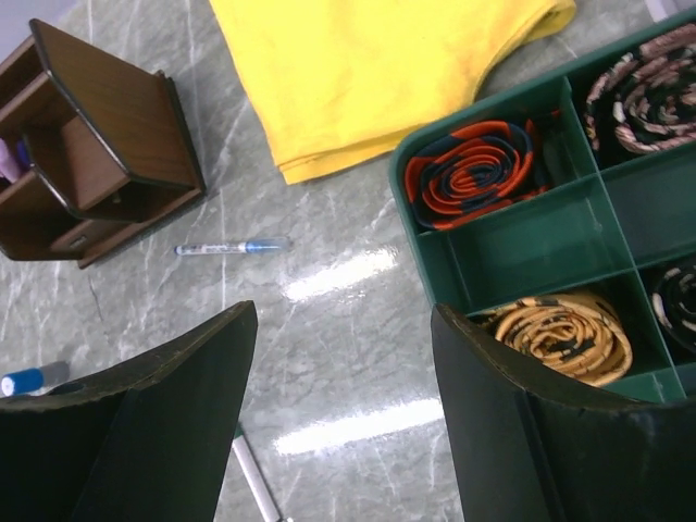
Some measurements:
Question: How much do the fingers need to go left or right to get in line with the tray at (522,250), in millimetres? Digits only. Count right as positive.
Answer: +131

Question: How far should I advance the hand so its fingertips are level with the tray at (522,250), in millimetres? Digits only.
Answer: 134

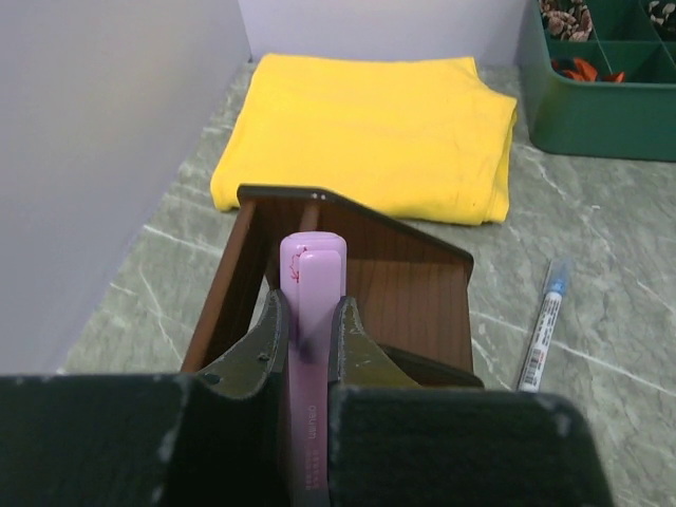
Question: How much do the fingers need to go left or right to get in line with the dark brown wooden organiser at (407,301), in millimetres? Digits only. Positive means right.
Answer: +44

Question: How far should I advance the hand so its fingertips are level with the dark brown wooden organiser at (407,301), in millimetres? Digits only.
Answer: 45

